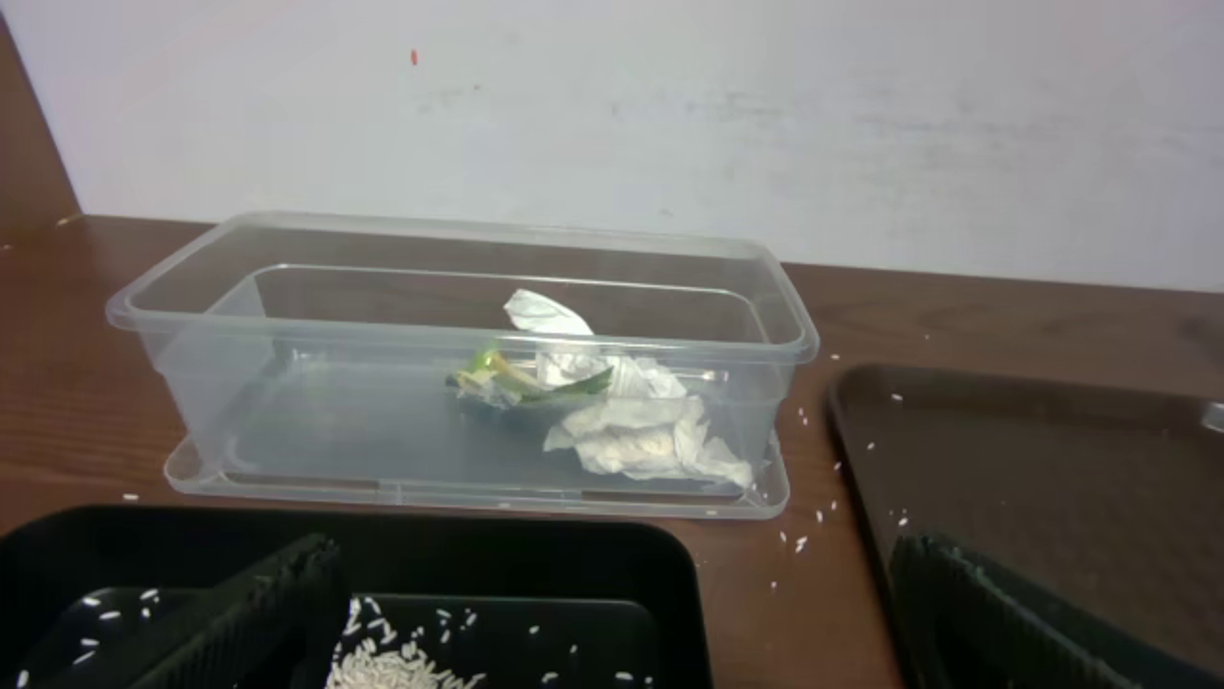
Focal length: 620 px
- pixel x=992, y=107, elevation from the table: 158 mm
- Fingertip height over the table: 168 mm
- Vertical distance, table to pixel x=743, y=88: 158 mm
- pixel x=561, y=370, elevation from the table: 86 mm
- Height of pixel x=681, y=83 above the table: 158 mm
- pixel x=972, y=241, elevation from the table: 36 mm
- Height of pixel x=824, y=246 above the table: 20 mm
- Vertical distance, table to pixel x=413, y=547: 27 mm
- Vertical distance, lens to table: 247 mm
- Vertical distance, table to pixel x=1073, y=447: 0 mm
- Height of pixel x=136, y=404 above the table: 0 mm
